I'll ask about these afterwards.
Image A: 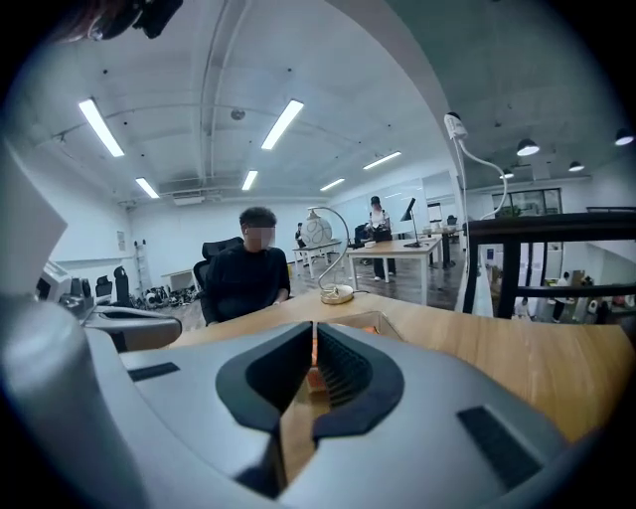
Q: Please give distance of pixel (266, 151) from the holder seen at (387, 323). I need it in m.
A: 4.77 m
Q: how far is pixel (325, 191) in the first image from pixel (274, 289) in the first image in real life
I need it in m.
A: 5.99 m
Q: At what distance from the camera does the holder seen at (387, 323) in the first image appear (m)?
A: 0.28 m
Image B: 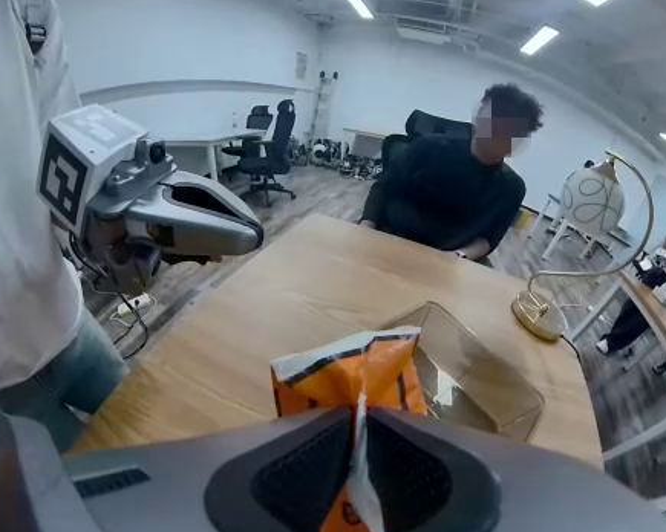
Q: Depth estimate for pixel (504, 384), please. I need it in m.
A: 0.23 m
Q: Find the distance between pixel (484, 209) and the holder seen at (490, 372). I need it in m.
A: 0.72 m
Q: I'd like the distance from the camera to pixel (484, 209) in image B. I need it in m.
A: 0.75 m
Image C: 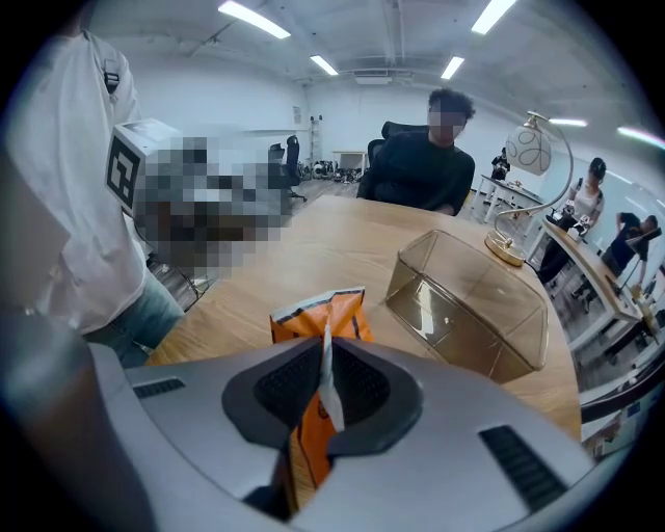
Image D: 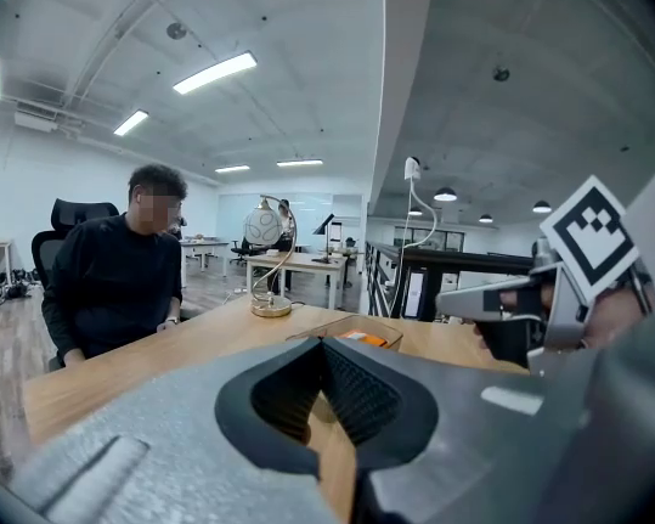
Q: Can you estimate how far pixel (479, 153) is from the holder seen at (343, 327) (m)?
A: 5.59 m
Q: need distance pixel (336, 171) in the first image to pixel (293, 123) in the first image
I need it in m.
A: 3.09 m
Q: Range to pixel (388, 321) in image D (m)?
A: 0.64 m
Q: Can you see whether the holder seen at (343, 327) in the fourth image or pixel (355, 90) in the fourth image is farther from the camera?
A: pixel (355, 90) in the fourth image
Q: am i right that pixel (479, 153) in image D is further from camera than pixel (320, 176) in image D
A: no
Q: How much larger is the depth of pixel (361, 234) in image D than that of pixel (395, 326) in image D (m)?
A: 4.64 m
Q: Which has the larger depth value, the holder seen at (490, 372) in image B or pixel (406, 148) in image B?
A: pixel (406, 148) in image B
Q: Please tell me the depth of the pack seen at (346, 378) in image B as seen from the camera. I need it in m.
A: 0.11 m
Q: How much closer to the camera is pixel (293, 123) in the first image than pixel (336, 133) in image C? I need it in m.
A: 1.29 m
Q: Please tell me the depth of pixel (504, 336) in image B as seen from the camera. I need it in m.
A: 0.38 m
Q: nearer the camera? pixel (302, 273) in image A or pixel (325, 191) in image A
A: pixel (302, 273) in image A
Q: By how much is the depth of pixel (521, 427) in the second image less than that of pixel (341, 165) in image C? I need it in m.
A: 4.38 m
